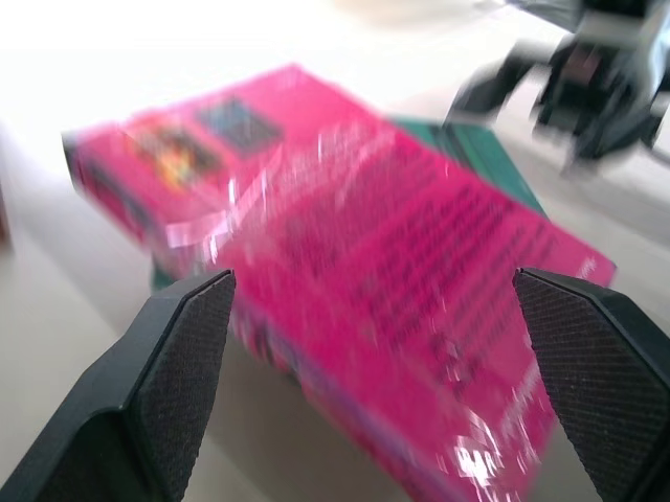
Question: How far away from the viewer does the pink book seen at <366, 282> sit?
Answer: Around 157 mm

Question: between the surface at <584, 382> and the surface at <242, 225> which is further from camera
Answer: The surface at <242, 225>

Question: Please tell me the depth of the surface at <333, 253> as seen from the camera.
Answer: Around 163 mm

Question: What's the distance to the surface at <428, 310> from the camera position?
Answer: Around 155 mm

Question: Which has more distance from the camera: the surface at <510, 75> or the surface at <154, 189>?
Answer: The surface at <510, 75>

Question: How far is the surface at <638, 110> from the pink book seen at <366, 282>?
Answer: Around 213 mm

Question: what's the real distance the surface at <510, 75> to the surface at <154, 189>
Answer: Around 250 mm

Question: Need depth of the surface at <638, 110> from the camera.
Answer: Around 244 mm

